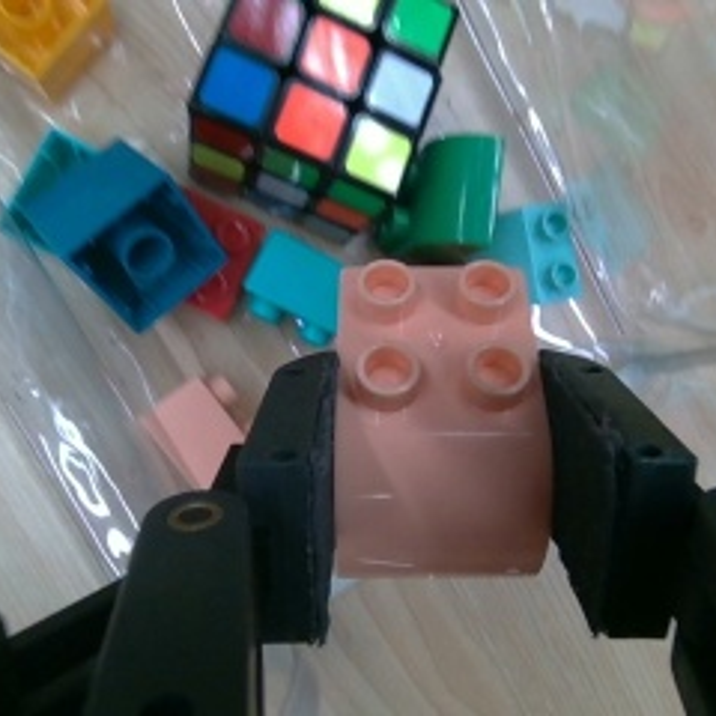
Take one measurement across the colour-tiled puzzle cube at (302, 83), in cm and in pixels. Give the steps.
Physical size ≈ 5.3 cm
Endpoints: (215, 47), (422, 133)
Size in the image = √((422 − 215)² + (133 − 47)²) = 224 px
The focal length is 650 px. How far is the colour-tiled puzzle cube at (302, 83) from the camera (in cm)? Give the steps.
Distance from the camera = focal length × physical size ÷ size in the image = 650 × 5.3 ÷ 224 = 15.4 cm
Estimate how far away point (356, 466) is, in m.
0.088
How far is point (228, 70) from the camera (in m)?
0.152
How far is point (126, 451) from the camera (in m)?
0.199
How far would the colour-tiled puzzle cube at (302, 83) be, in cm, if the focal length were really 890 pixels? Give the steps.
Distance from the camera = focal length × physical size ÷ size in the image = 890 × 5.3 ÷ 224 = 21.1 cm
